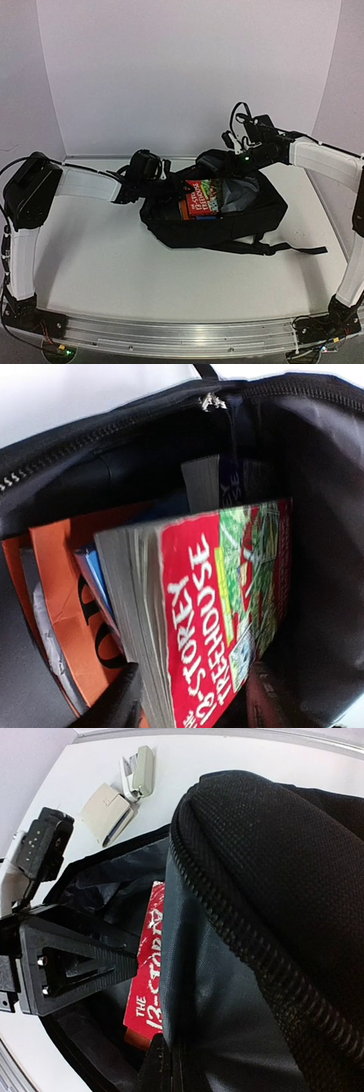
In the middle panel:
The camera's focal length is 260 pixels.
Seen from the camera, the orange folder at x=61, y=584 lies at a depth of 10.2 centimetres.
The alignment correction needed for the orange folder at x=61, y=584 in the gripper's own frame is 6.1 centimetres to the left and 2.6 centimetres up.
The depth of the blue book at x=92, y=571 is 9.9 centimetres.
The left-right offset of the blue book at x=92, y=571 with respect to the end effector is 4.3 centimetres to the left.
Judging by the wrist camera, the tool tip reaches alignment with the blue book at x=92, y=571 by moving up.
